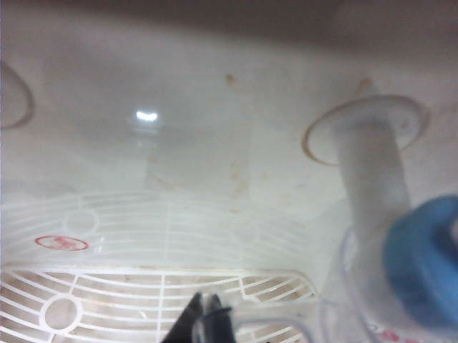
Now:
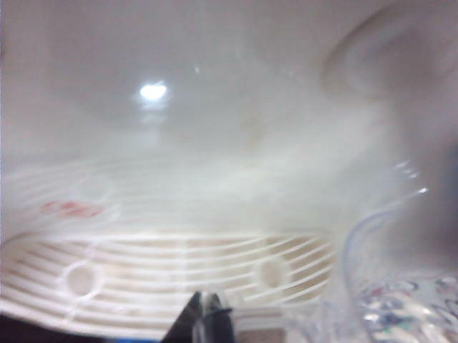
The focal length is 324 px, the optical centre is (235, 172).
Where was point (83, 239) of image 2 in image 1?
[65, 272]
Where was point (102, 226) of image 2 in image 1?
[85, 260]
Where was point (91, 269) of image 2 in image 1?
[70, 302]
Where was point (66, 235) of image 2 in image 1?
[49, 267]
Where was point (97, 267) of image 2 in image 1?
[77, 301]
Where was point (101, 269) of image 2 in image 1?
[81, 302]
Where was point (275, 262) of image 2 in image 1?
[253, 302]
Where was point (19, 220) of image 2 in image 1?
[5, 250]
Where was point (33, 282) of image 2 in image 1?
[12, 313]
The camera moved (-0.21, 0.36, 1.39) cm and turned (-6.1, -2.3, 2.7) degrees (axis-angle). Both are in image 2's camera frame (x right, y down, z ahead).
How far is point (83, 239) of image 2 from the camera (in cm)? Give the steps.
Same point in image 1: (65, 272)
Lens distortion: small
Without the rotation = (65, 272) rotated by (6.1, 2.3, -2.7) degrees = (89, 241)
Parallax in x = 89 − 83 = 6 px, too small to triangulate
Depth by eye ≈ 20.9 cm
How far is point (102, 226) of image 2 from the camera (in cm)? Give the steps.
Same point in image 1: (85, 260)
Lens distortion: small
Without the rotation = (85, 260) rotated by (6.1, 2.3, -2.7) degrees = (107, 229)
Parallax in x = 107 − 102 = 5 px, too small to triangulate
Depth by eye ≈ 19.6 cm
